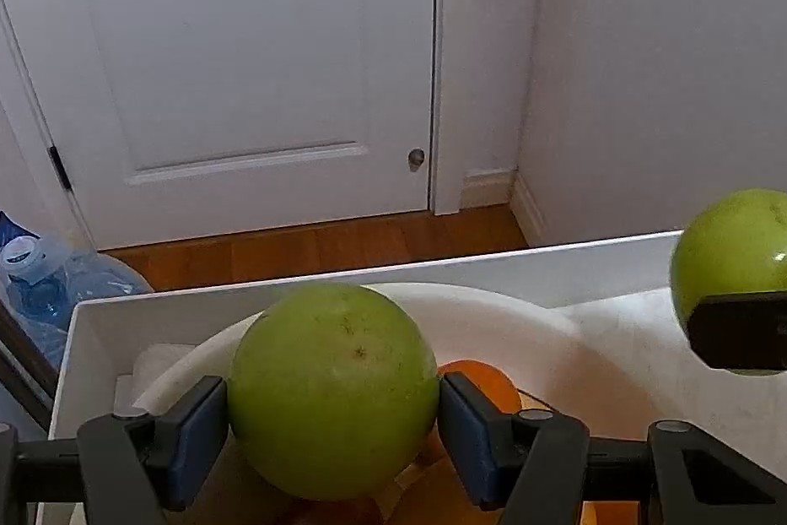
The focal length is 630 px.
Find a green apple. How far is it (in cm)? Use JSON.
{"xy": [331, 386], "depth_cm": 12.6}
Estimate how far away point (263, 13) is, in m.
1.034
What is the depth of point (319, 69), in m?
1.124
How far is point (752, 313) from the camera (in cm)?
12.3
